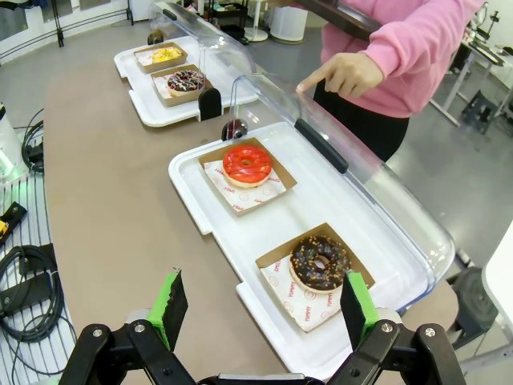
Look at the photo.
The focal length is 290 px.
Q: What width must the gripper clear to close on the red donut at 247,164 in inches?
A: around 3.5 in
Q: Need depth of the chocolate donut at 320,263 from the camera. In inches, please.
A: around 16.8 in
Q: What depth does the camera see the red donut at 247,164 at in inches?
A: around 20.6 in
